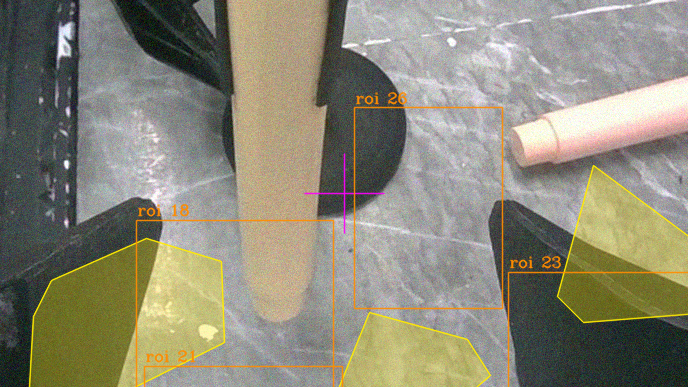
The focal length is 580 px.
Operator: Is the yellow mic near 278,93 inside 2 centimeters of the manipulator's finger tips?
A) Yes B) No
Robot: B
